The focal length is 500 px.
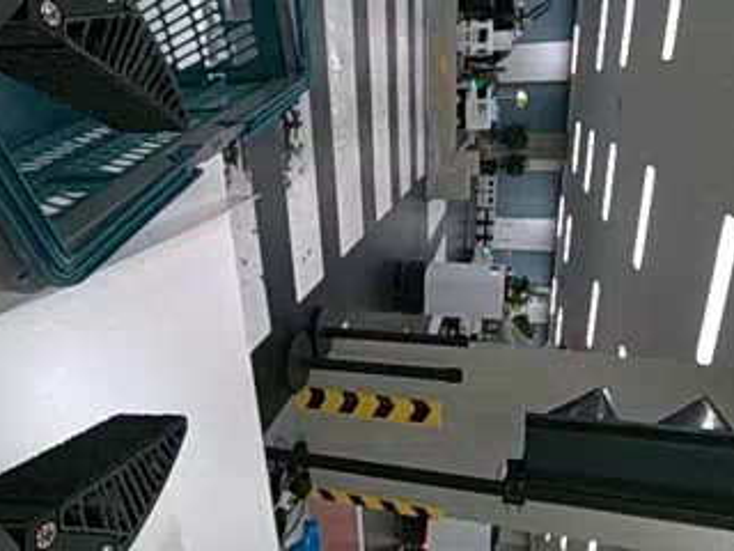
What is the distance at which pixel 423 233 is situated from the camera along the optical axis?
21.179ft

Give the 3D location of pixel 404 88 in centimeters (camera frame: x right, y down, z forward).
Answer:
(38.1, -187.0, 494.5)

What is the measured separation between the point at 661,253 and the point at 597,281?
3.265 meters

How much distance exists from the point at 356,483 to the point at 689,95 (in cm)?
460.4

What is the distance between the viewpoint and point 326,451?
9.093 ft

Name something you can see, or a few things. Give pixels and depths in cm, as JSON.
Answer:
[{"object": "crate", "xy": [60, 260], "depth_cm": 18.4}]

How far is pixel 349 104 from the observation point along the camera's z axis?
11.035 feet

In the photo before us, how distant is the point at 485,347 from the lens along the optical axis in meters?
3.114

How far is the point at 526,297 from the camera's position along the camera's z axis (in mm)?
11098

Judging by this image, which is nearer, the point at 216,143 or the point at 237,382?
the point at 216,143

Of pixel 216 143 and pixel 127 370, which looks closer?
pixel 216 143

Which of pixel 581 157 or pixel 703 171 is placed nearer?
pixel 703 171

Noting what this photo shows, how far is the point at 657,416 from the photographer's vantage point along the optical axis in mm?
2386

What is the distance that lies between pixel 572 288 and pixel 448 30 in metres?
6.478

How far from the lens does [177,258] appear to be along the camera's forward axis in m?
0.511

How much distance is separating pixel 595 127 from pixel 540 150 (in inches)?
157.13

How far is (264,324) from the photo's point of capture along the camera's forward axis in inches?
92.20

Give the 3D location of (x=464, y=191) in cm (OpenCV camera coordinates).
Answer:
(132.3, -113.6, 671.6)
